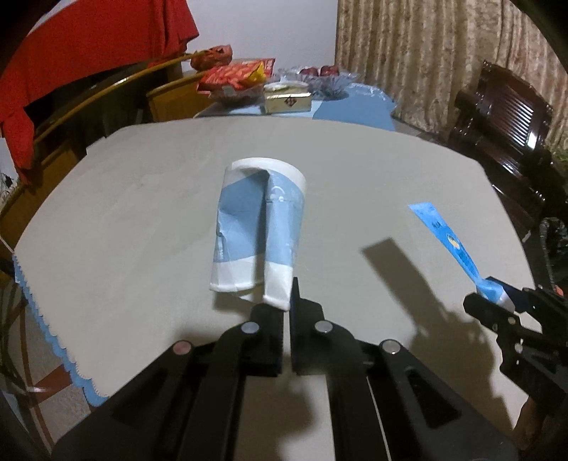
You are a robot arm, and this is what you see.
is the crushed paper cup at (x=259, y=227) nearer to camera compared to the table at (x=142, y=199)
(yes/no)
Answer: yes
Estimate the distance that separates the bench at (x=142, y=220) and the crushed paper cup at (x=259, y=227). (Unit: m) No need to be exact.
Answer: 0.26 metres
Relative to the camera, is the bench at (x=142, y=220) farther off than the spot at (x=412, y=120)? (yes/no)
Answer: no
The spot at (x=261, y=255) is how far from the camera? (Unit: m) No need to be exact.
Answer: 0.11 metres
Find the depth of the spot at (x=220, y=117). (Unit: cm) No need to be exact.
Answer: 51 centimetres
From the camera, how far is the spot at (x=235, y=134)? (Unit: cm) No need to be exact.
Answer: 43 centimetres
